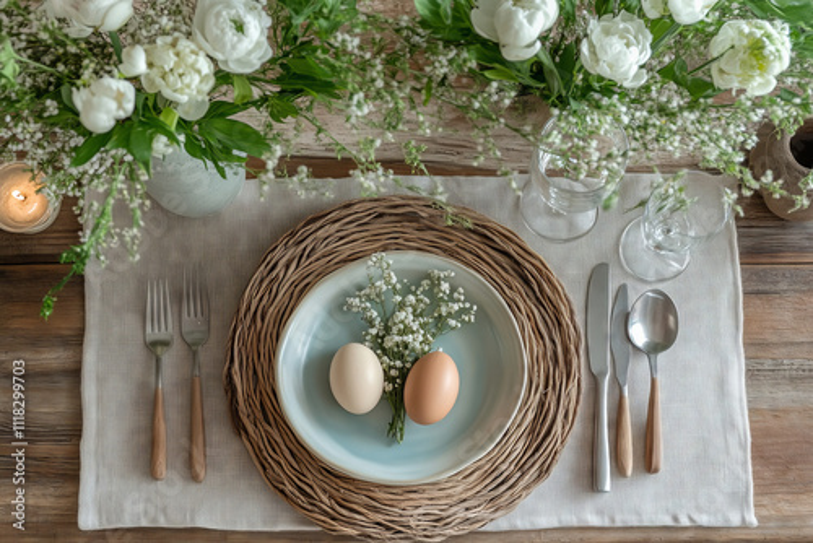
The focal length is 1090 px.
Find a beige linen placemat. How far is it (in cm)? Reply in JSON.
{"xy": [556, 501], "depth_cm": 98.0}
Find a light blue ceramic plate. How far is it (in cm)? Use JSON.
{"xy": [368, 431], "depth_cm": 97.1}
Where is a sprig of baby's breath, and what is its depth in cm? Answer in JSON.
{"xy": [405, 324], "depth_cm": 95.4}
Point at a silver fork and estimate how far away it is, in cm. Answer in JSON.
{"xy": [194, 342], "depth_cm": 98.6}
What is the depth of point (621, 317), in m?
0.99
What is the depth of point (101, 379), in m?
0.99
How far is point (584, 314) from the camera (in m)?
1.00
